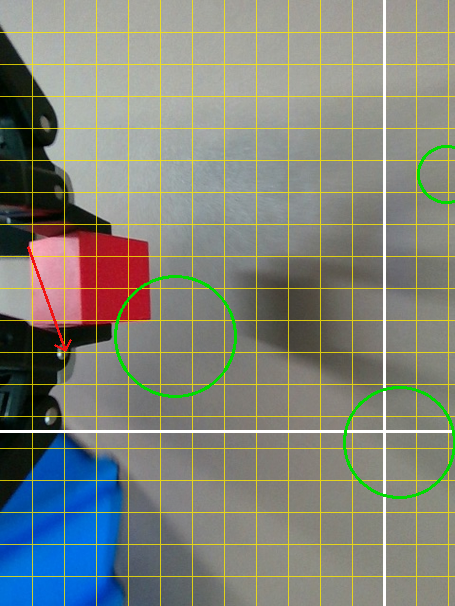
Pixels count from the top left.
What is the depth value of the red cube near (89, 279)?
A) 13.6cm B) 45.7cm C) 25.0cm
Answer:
A) 13.6cm
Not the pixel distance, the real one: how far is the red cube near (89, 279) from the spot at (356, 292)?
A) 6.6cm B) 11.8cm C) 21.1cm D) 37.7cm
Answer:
B) 11.8cm
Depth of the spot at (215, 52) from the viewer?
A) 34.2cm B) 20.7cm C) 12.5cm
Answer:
B) 20.7cm
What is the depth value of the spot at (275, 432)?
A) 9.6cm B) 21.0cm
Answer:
B) 21.0cm
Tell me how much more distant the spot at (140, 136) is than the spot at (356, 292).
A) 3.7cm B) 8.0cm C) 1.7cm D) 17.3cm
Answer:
B) 8.0cm
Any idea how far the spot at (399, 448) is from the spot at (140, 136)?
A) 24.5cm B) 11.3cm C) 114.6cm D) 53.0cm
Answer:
A) 24.5cm
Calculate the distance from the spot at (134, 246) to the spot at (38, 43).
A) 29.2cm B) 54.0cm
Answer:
A) 29.2cm
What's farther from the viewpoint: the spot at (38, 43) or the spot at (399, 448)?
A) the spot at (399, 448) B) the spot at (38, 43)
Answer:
B) the spot at (38, 43)
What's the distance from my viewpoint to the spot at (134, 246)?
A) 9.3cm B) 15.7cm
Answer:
B) 15.7cm
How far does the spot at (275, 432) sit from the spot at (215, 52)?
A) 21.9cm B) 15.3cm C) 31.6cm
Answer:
A) 21.9cm
